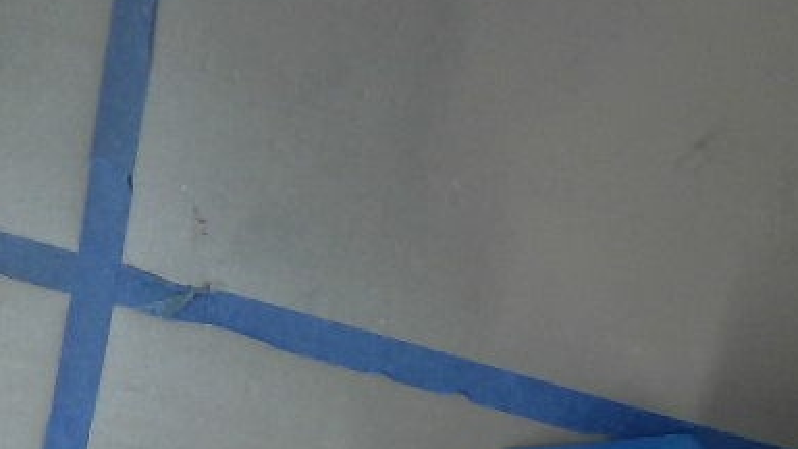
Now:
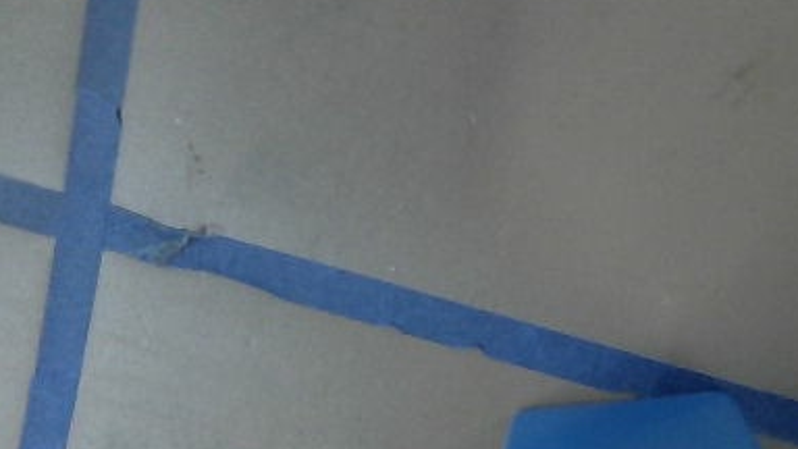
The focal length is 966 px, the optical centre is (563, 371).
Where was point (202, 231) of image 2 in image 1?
[206, 287]
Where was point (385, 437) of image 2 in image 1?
out of view
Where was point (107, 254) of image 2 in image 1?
[118, 309]
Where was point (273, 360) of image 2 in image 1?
[271, 406]
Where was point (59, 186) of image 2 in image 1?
[74, 246]
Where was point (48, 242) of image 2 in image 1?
[64, 297]
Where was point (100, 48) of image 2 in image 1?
[113, 122]
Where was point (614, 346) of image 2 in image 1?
[588, 391]
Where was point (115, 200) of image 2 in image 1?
[126, 259]
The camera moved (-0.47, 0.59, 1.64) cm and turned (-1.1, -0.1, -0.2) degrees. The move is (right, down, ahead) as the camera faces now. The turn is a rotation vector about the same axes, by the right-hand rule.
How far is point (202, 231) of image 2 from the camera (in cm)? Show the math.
In image 1: (206, 287)
Lens distortion: small
With the camera's turn undone = (206, 287) rotated by (1.1, 0.1, 0.2) degrees = (208, 267)
Shift in y = 267 - 231 = 36 px
Pixels from centre = 267 - 371 = -104 px
Depth = (focal length · move down - pixels from centre · move ahead) / shift = (966 · 0.59 - (-104) · 1.64) / 36 = (569.94 - (-170.56)) / 36 = 740.5 / 36 = 20.6 cm
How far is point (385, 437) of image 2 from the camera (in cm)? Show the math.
In image 1: out of view, so can't triangulate
Depth by eye ≈ 21.4 cm
